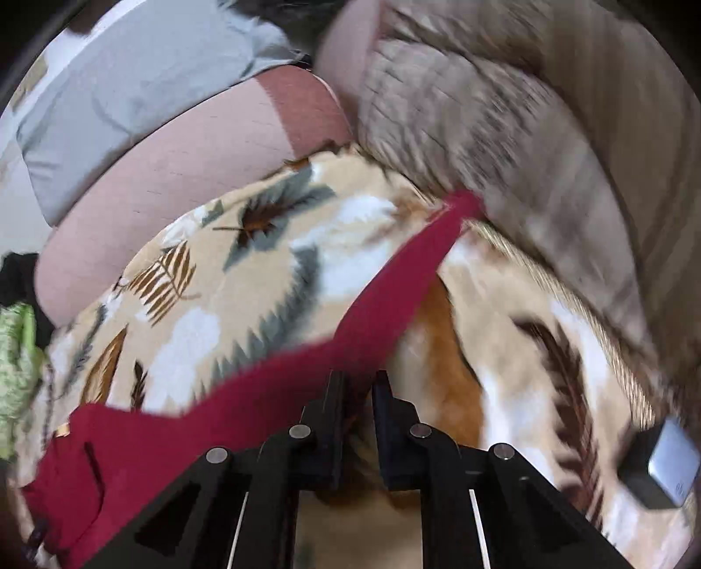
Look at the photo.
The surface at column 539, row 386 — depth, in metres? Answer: ~0.131 m.
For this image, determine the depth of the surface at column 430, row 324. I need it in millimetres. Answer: ~177 mm.
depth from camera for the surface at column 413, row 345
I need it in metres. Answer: ~0.173 m.
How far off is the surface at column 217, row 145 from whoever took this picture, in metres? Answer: ~0.304 m.
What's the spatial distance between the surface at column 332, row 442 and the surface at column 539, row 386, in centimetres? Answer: ~13.2 cm.
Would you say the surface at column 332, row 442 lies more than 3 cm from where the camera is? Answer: Yes.
